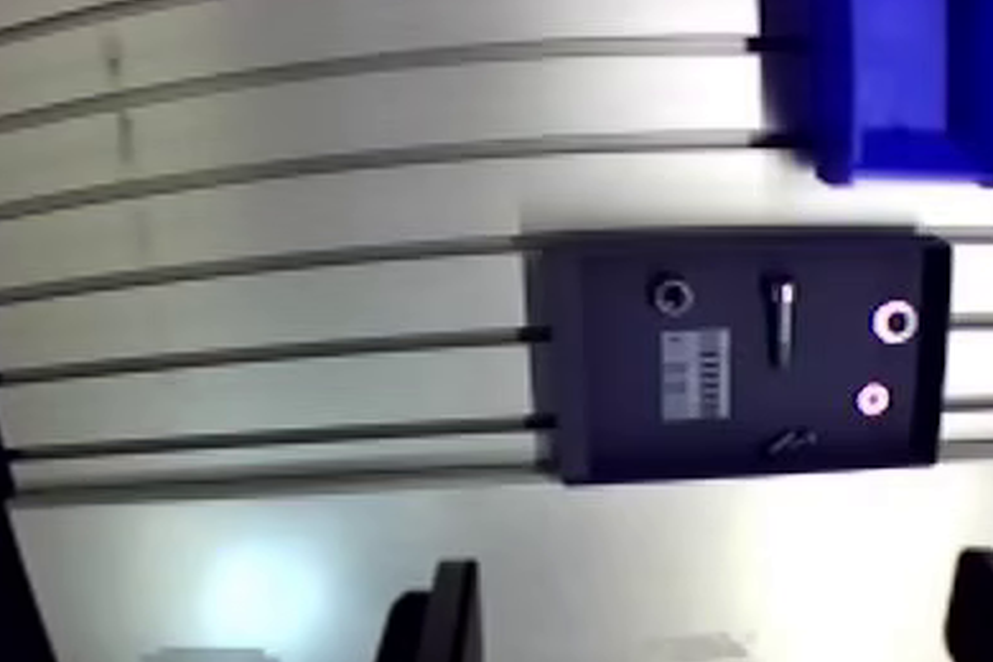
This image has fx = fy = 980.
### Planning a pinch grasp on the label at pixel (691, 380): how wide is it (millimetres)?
37

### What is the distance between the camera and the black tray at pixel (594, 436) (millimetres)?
531

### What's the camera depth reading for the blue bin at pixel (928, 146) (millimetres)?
456

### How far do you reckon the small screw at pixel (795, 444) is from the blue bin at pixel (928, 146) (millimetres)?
179

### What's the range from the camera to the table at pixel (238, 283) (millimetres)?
503

